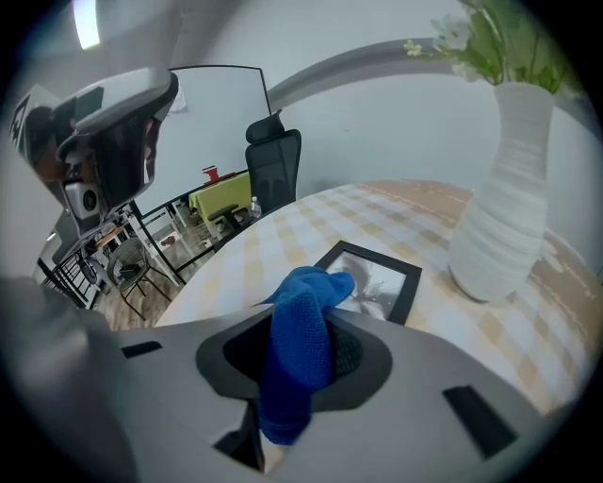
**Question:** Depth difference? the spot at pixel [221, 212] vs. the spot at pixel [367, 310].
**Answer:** 81.7 cm

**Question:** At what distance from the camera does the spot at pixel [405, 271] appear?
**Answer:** 13.1 cm

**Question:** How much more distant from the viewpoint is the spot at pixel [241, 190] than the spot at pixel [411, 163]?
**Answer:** 80.7 cm

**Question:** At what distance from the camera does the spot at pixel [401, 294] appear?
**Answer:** 11.3 cm

